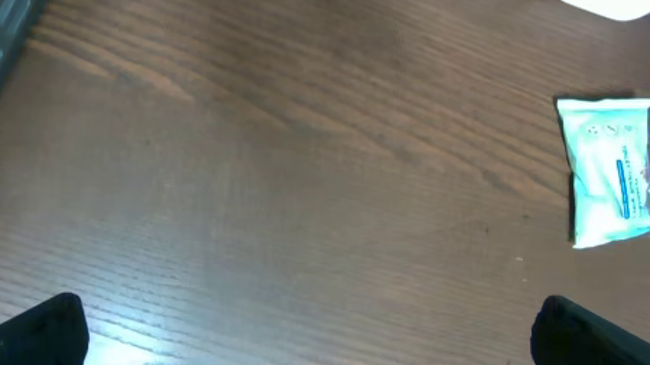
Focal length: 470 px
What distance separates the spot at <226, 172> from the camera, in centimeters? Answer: 34.9
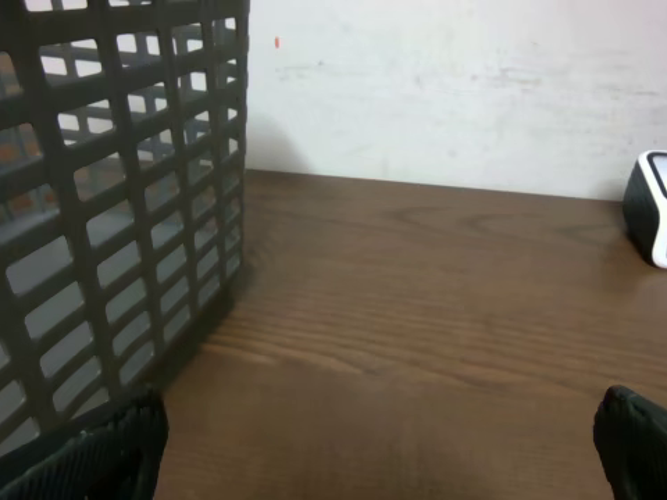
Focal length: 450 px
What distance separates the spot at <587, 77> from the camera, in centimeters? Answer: 49.3
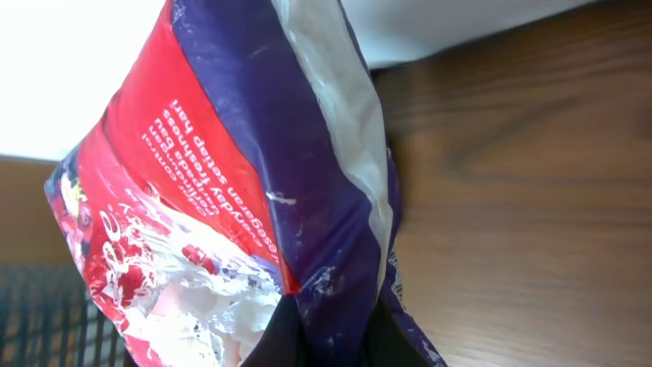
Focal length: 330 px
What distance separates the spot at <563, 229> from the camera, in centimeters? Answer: 23.4
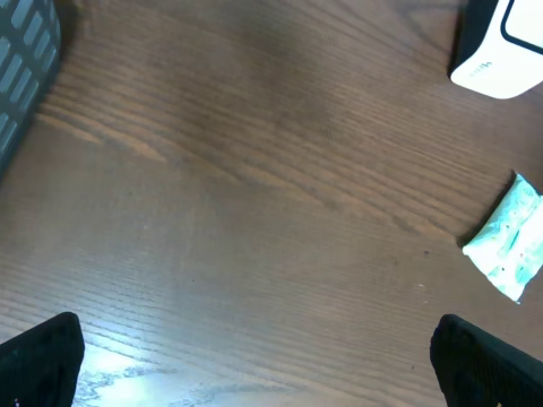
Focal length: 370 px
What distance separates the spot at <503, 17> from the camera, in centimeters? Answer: 36.9
